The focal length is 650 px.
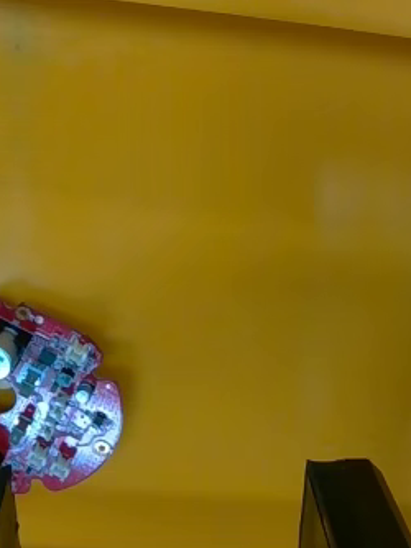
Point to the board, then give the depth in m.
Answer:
[13,414], 0.278 m

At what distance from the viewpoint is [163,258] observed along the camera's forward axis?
0.259 meters

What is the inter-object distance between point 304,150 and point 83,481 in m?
0.185

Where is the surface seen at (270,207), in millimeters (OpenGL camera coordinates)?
(25, 26, -252)

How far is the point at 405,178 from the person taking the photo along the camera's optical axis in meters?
0.252

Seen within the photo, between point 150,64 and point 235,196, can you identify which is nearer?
point 150,64

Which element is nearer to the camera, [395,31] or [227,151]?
[395,31]

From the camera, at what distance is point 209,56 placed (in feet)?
0.726

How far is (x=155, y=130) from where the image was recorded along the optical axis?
0.233 m

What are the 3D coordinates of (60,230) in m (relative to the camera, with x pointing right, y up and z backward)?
(-0.057, 0.017, -0.249)

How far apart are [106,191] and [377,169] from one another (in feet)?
0.342

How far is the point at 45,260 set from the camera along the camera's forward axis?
25.5 centimetres

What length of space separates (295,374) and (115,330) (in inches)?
3.20

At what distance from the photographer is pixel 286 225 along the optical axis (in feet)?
0.843

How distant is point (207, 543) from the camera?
1.106ft

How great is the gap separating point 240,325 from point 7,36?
0.486 ft

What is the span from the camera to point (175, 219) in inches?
9.89

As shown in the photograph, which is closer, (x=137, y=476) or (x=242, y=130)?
(x=242, y=130)
